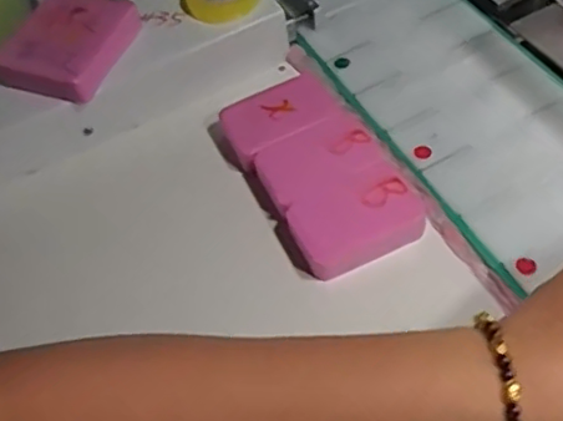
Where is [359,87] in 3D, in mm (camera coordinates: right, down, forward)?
(53, -83, 494)

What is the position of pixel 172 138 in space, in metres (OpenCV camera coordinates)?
(-0.077, -0.051, 0.517)

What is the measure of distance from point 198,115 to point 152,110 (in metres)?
0.033

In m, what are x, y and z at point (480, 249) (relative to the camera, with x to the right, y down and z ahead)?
(0.110, 0.021, 0.408)

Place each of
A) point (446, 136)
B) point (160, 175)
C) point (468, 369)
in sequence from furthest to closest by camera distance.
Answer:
point (160, 175)
point (446, 136)
point (468, 369)

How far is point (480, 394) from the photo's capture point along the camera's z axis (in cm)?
29.4

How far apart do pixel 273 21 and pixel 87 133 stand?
0.485 feet

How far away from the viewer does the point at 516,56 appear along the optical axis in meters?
0.483

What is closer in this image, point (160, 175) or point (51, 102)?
point (51, 102)

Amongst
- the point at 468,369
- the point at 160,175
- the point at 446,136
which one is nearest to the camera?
the point at 468,369

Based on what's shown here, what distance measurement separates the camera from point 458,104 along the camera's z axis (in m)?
0.471

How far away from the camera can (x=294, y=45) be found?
0.520 m

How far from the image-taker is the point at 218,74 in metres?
0.507

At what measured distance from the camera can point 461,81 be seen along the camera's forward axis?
18.99 inches

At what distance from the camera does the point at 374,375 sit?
0.301 metres

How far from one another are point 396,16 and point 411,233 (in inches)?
7.42

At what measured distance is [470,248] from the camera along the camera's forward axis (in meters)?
0.413

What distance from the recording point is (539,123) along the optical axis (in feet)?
1.474

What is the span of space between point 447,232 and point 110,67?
0.775 ft

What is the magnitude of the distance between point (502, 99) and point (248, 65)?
172 millimetres

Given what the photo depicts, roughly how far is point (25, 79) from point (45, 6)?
0.067 m

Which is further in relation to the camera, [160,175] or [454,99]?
[160,175]

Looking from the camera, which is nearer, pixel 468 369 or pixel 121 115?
pixel 468 369
